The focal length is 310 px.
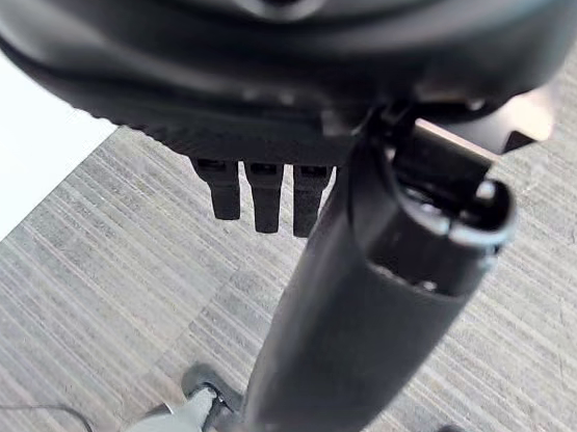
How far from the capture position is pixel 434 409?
1.687 feet

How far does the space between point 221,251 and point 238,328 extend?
0.504ft

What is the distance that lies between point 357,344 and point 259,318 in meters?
0.56

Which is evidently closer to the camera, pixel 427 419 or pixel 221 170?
pixel 221 170

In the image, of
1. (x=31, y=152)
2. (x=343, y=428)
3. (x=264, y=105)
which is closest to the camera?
(x=264, y=105)

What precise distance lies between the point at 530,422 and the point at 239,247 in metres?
0.61

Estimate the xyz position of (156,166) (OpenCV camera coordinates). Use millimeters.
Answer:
(-282, -105, 714)

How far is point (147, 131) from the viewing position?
72 mm

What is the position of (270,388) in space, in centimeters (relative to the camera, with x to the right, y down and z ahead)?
(-0.5, 4.9, 8.7)

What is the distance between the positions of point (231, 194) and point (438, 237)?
122 millimetres

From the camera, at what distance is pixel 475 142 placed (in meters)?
0.05

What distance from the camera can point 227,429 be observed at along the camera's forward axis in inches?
20.56

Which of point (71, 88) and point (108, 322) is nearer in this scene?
point (71, 88)

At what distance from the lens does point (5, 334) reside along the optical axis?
636mm

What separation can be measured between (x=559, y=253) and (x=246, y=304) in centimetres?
61.2

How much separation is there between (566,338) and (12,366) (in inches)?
40.58

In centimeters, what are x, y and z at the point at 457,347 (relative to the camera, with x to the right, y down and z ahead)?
(30.8, 23.9, 54.0)

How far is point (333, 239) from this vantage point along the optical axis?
0.203 feet

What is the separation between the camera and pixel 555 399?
0.50 m

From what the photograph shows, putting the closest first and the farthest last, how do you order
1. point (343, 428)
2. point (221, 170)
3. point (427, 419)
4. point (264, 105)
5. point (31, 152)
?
point (264, 105) → point (343, 428) → point (221, 170) → point (427, 419) → point (31, 152)

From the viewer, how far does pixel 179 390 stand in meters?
0.57

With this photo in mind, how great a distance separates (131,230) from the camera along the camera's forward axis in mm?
674

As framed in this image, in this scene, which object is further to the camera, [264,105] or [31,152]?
[31,152]
